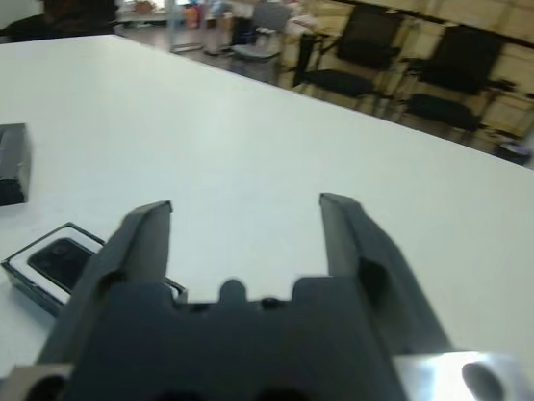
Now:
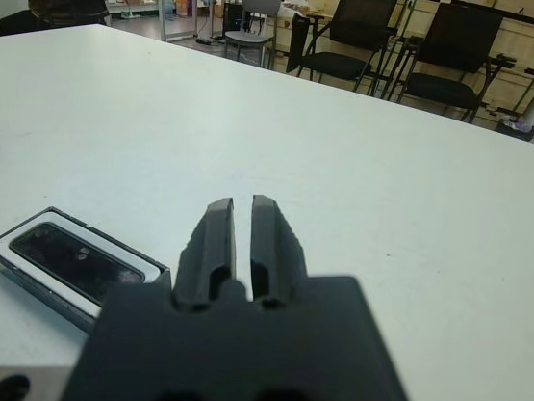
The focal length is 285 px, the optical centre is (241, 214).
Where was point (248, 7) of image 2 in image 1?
[257, 22]
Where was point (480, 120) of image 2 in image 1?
[479, 141]
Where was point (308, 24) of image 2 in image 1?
[315, 41]
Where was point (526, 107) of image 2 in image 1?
[525, 130]
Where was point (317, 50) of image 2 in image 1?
[322, 67]
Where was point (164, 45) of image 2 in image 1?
[173, 58]
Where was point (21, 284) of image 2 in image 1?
[37, 300]
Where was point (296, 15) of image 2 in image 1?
[304, 32]
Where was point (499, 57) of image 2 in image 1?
[500, 81]
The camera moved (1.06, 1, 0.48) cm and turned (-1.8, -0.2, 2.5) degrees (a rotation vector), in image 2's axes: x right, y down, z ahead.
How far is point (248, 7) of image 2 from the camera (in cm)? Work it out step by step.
Same point in image 1: (257, 22)
Lens distortion: small
Corrected for the turn = (257, 22) rotated by (1.8, 0.2, -2.5) degrees = (250, 8)
Disparity in x = 250 - 248 = 2 px, too small to triangulate
Depth ~ 229.6 cm
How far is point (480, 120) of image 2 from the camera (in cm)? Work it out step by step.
Same point in image 1: (479, 141)
Lens distortion: small
Corrected for the turn = (479, 141) rotated by (1.8, 0.2, -2.5) degrees = (479, 121)
Disparity in x = 479 - 480 = -1 px, too small to triangulate
Depth ~ 193.6 cm
